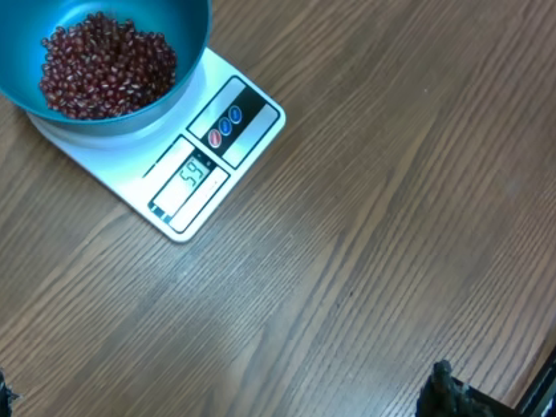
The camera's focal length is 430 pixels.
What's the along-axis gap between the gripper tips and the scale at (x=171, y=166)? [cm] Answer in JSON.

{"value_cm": 28.1}

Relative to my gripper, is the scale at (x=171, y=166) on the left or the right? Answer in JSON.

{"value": "left"}

